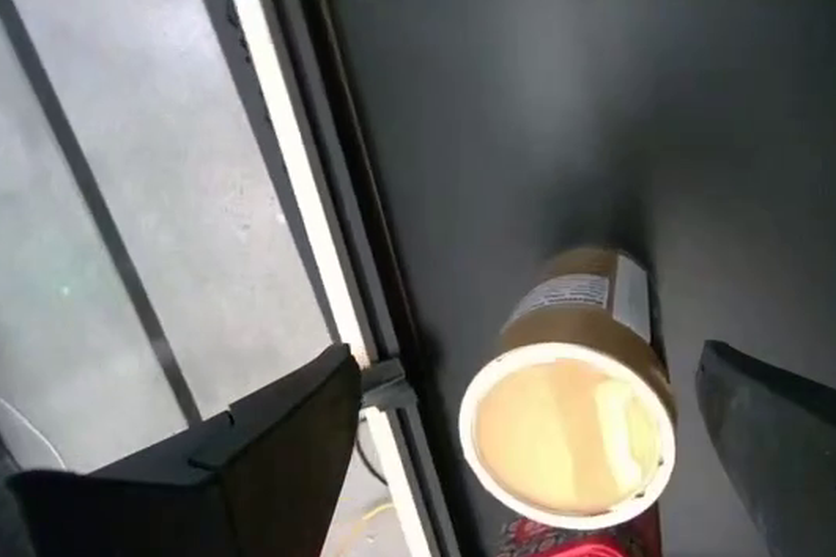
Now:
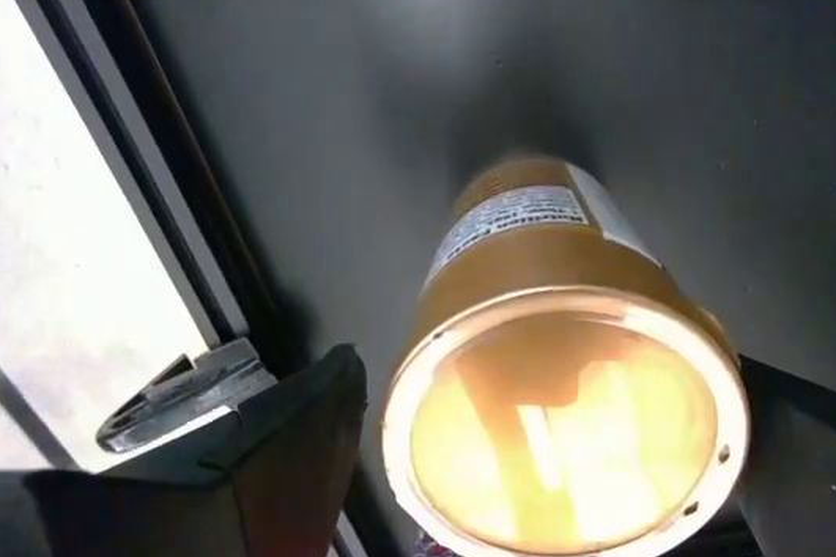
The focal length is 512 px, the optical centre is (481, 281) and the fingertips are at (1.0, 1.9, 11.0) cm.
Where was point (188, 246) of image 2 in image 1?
[368, 286]
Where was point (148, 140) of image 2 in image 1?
[352, 200]
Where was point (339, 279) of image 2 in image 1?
[466, 323]
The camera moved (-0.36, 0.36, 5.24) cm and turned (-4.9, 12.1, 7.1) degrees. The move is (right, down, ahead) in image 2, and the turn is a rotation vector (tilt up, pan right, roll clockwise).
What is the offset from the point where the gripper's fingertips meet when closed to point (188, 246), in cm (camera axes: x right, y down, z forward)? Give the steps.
Match in image 1: (368, 286)
Lens distortion: small
With the camera's turn undone = (368, 286) rotated by (4.9, -12.1, -7.1) degrees = (246, 263)
Disparity in x = 246 - 188 = 58 px
Pixels from centre = 246 - 481 = -235 px
Depth = (focal length × move right - pixels from centre × move ahead) / disparity = (512 × (-0.36) - (-235) × 5.24) / 58 = (-184.32 - (-1231.4)) / 58 = 1047.08 / 58 = 18.1 cm
Right of the camera = (x - centre x) × depth / focal length = (188 - 481) × 18.1 / 512 = -10.4 cm
Down from the camera = (y - centre y) × depth / focal length = (246 - 281) × 18.1 / 512 = -1.2 cm
Offset = (right, down, depth) - fingertips = (-10.4, -1.2, 18.1) - (1.0, 1.9, 11.0) = (-11.4, -3.1, 7.1) cm
If I closed now, would that point be between the fingertips? no
